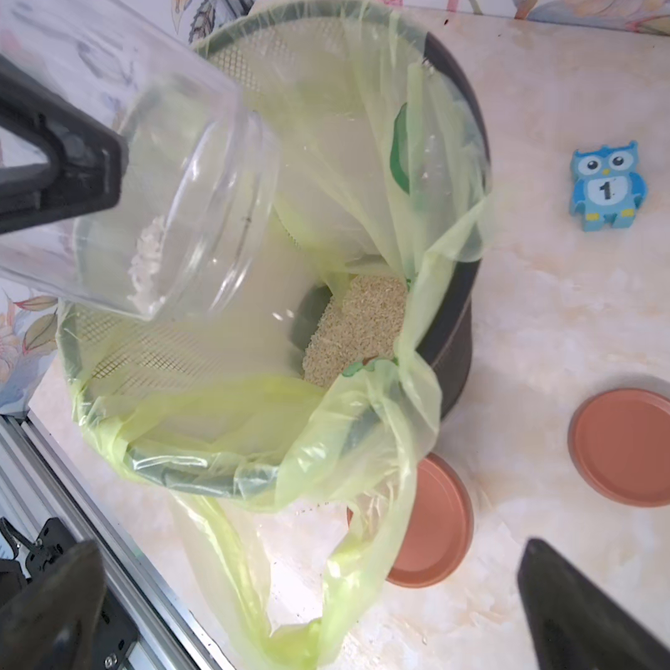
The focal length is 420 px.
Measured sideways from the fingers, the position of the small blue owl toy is 25.7 centimeters to the right.
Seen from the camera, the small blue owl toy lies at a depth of 36.4 centimeters.
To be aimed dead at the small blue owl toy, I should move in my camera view up.
